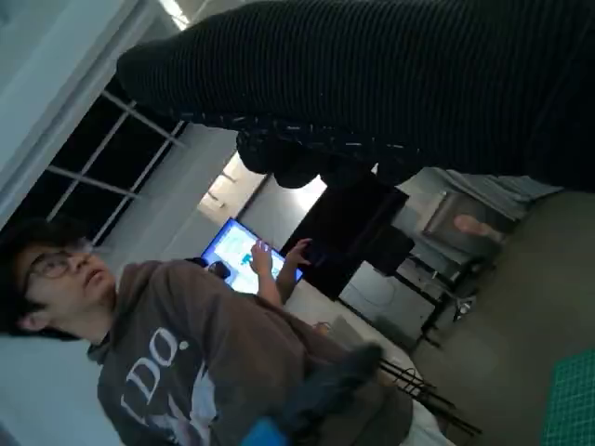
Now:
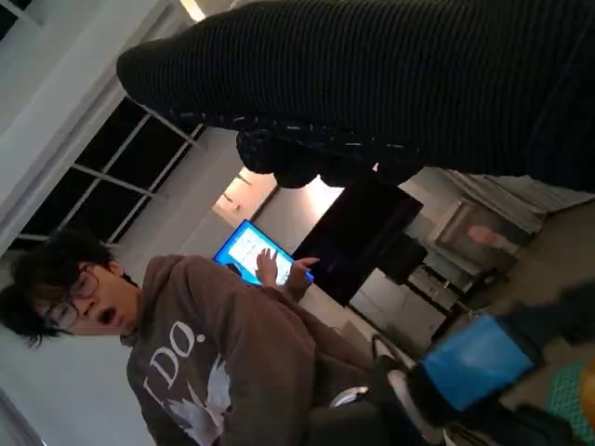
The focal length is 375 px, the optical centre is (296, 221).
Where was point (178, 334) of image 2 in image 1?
[160, 342]
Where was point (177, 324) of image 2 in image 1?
[158, 332]
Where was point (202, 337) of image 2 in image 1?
[185, 344]
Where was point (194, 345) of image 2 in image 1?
[177, 352]
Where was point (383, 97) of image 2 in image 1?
on the gripper
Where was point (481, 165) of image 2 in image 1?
on the gripper
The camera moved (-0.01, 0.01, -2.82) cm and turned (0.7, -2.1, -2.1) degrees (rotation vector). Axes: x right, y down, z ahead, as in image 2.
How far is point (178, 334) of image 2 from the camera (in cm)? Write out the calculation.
Match in image 1: (160, 342)
Lens distortion: small
Without the rotation = (160, 342) rotated by (-0.7, 2.1, 2.1) degrees = (170, 341)
Parallax in x = 170 - 178 = -8 px, too small to triangulate
Depth: about 70.9 cm
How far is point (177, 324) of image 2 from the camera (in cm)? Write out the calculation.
Match in image 1: (158, 332)
Lens distortion: small
Without the rotation = (158, 332) rotated by (-0.7, 2.1, 2.1) degrees = (169, 331)
Parallax in x = 169 - 177 = -8 px, too small to triangulate
Depth: about 71.4 cm
